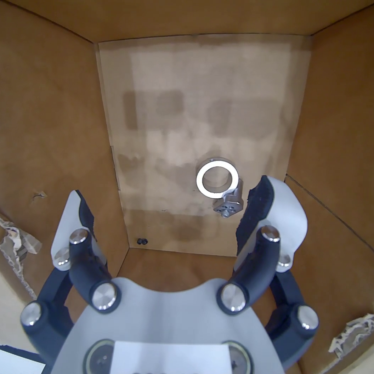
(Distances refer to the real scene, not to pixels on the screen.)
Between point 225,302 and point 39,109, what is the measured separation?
0.512ft

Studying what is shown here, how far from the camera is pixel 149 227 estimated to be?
0.264 meters

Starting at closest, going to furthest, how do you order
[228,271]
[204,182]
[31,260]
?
[31,260] → [204,182] → [228,271]

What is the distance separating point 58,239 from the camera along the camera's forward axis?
0.084m

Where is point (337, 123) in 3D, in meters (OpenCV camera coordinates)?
(0.118, -0.050, 0.130)

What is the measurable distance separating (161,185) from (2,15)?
7.80 inches

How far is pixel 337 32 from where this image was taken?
0.381ft

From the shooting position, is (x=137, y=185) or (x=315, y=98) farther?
(x=137, y=185)

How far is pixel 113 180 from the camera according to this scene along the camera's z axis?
0.725 feet

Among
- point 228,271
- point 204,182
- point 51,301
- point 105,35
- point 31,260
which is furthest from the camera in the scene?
point 228,271

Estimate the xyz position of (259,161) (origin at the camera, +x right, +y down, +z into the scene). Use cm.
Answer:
(8.6, -3.1, 20.6)

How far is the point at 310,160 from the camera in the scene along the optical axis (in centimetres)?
16.5

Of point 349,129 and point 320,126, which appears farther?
point 320,126

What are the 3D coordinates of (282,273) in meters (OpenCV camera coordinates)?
(0.045, 0.041, 0.081)

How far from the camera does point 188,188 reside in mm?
229

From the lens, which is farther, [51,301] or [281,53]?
[281,53]

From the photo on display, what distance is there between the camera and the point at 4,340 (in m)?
0.142

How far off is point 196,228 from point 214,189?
7.3 centimetres

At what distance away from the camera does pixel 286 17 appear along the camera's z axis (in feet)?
0.373

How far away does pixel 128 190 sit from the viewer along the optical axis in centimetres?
23.6

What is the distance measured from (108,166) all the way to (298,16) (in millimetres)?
230

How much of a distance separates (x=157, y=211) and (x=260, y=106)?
0.187m
